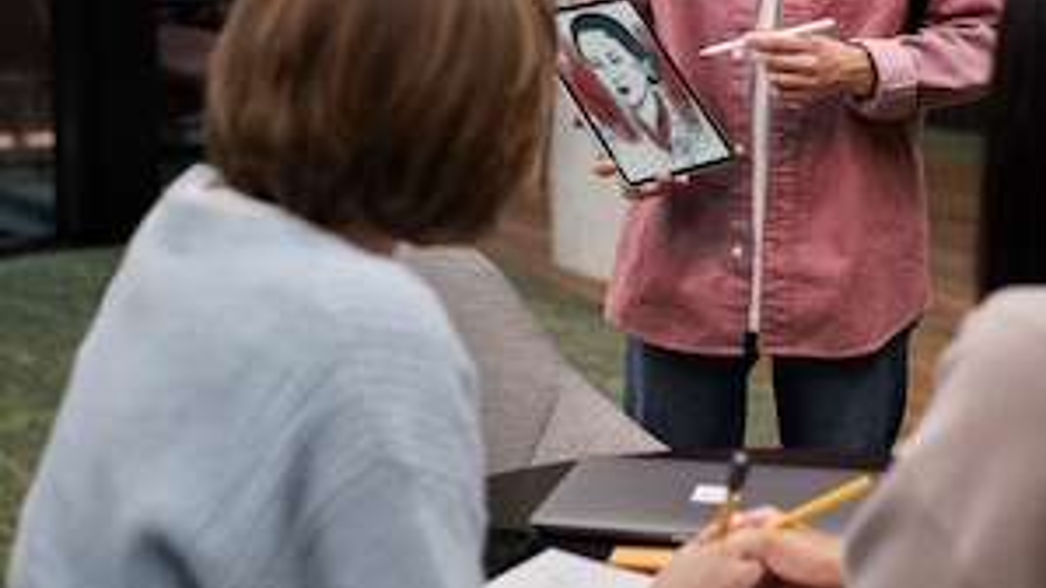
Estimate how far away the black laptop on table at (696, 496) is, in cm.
214.5
